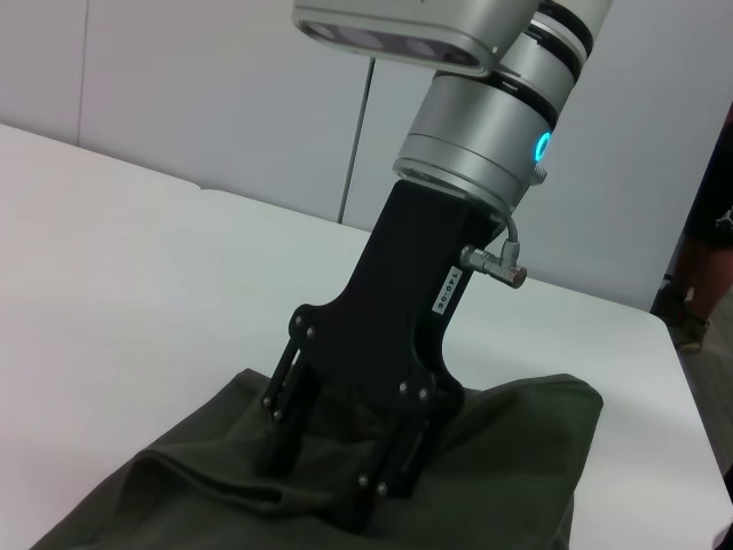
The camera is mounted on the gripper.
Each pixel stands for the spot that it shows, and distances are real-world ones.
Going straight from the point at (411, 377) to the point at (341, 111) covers 58.6 cm.
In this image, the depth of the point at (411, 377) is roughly 30.0 cm.
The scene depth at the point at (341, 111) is 83.1 cm.
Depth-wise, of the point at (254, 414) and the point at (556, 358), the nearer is the point at (254, 414).
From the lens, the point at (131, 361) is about 47.1 cm away.
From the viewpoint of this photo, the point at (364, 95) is 81.9 cm away.
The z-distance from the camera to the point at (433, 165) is 30.4 cm.
